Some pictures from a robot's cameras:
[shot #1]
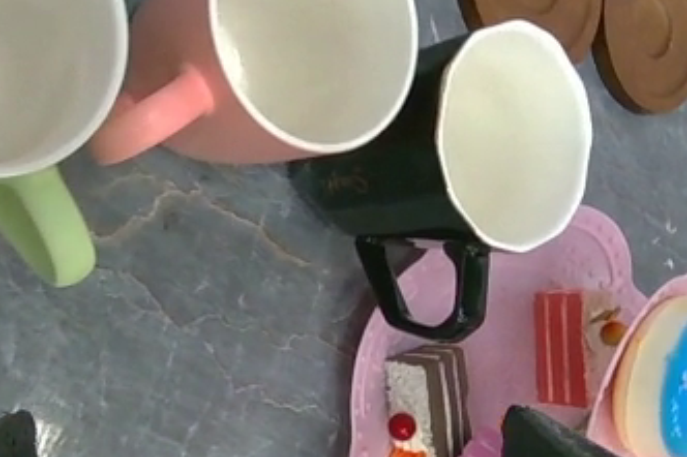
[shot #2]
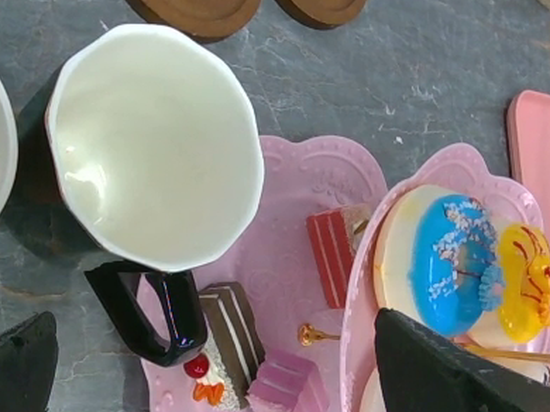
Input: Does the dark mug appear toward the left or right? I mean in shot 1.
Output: Right
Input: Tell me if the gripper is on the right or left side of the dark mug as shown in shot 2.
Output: Right
